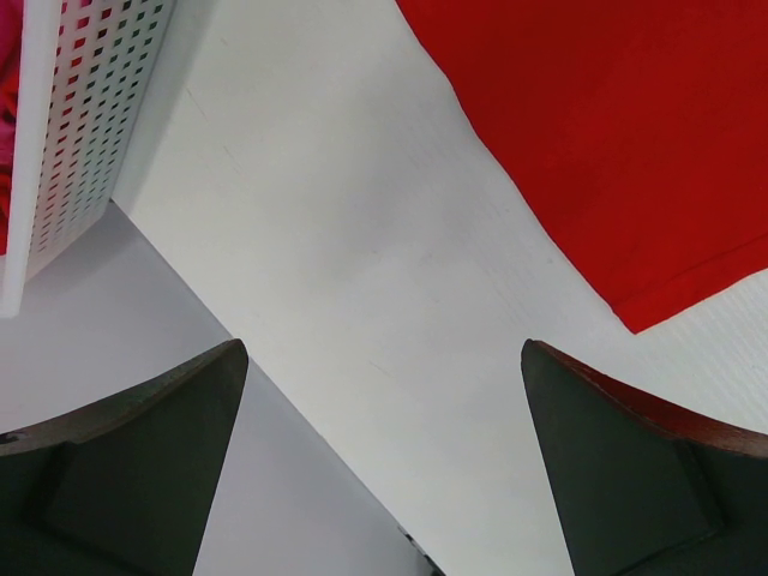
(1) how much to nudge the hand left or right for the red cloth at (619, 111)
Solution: Measured left/right from the fingertips, the red cloth at (619, 111) sits 3.7 in to the right.
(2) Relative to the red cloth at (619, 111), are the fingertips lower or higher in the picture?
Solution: In the picture, the fingertips appear lower than the red cloth at (619, 111).
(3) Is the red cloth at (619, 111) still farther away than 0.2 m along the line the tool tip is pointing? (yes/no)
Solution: No.
